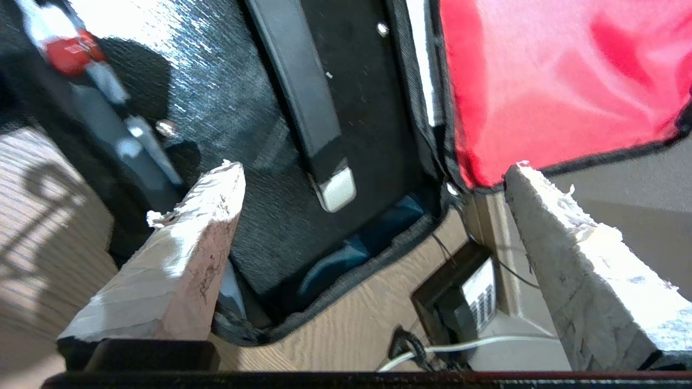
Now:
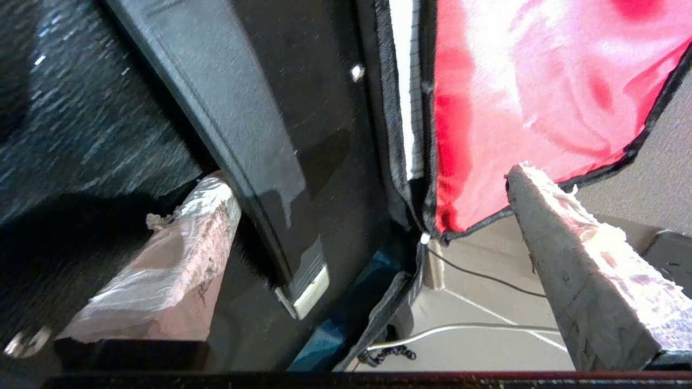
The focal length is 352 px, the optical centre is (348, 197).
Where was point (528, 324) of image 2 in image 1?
hidden
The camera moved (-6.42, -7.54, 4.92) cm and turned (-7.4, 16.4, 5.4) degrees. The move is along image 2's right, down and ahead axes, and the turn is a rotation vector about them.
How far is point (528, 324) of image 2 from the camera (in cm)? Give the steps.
In image 1: hidden, so can't triangulate
Depth by eye ≈ 65.9 cm
